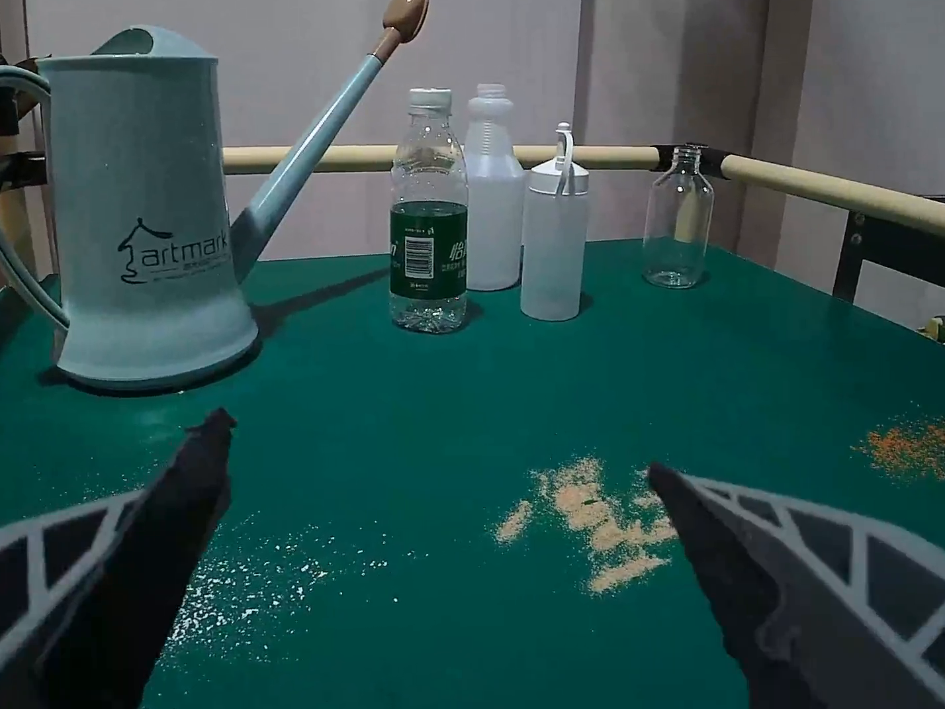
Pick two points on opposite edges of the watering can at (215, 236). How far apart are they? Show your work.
Actual span ≈ 20.8 cm
Opposite edges: (183, 37), (236, 358)
Span in pixels = √((236 - 183)² + (358 - 37)²) = 325 px
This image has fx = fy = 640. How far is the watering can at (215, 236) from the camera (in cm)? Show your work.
Distance = focal length · actual span / span in pixels = 640 · 20.8 / 325 = 41.0 cm
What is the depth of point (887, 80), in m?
2.00
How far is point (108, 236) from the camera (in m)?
0.38
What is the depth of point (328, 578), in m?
0.26
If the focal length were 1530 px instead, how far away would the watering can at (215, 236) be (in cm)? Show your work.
Distance = focal length · actual span / span in pixels = 1530 · 20.8 / 325 = 97.9 cm
